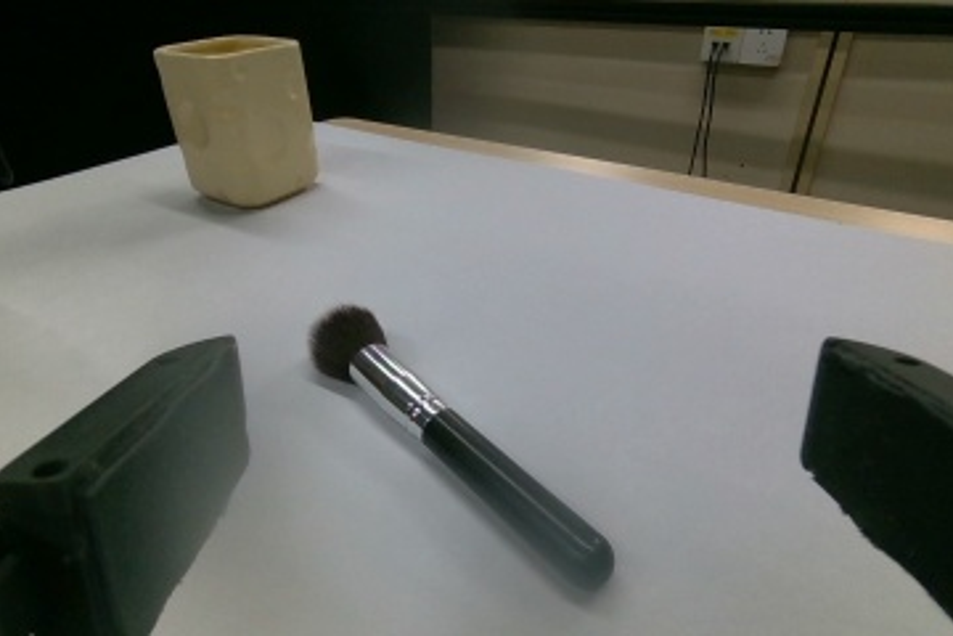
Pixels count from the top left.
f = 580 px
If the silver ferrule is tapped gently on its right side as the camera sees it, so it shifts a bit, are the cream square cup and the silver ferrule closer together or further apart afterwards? Closer together.
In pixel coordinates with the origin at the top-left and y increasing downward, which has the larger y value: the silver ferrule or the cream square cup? The silver ferrule.
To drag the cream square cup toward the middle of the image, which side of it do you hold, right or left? Right.
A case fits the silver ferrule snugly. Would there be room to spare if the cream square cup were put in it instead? No.
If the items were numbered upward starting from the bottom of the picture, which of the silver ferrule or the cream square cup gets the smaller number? The silver ferrule.
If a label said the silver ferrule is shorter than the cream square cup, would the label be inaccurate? No.
